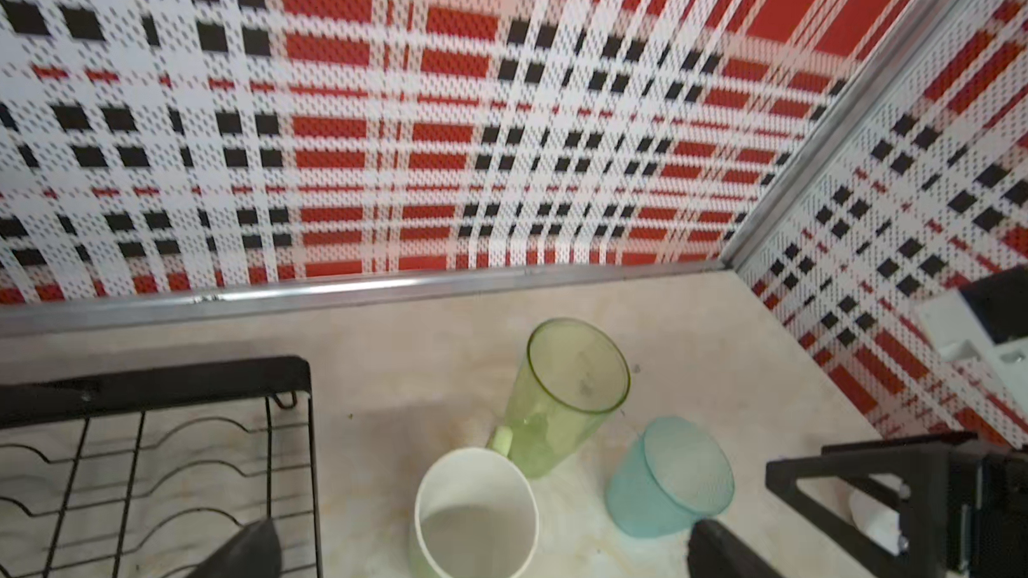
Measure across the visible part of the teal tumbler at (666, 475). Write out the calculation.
Real size ≈ 10.8 cm
Endpoints: (607, 506), (720, 449)
Size in pixels = sqrt((720 - 607)^2 + (506 - 449)^2) = 127 px
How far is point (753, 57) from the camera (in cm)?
50.6
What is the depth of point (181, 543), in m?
0.303
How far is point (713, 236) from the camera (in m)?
0.729
